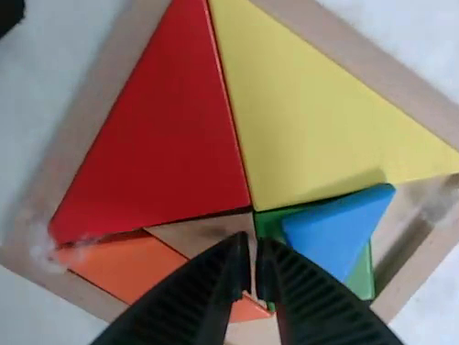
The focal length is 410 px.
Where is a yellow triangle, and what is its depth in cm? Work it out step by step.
Pixel: (319, 123)
Edge pixels: (251, 194), (342, 67)
Apparent size = √((342 - 251)² + (194 - 67)²) = 156 px
Physical size ≈ 4.7 cm
Depth = focal length · physical size / apparent size = 410 · 4.7 / 156 = 12.4 cm
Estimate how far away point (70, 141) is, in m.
0.132
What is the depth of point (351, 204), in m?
0.127
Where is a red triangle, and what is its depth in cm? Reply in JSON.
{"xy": [164, 142], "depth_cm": 12.8}
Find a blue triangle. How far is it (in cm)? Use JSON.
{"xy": [337, 228], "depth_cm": 12.8}
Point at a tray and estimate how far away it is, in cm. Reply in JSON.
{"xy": [91, 105], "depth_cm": 12.9}
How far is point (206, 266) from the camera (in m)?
0.113
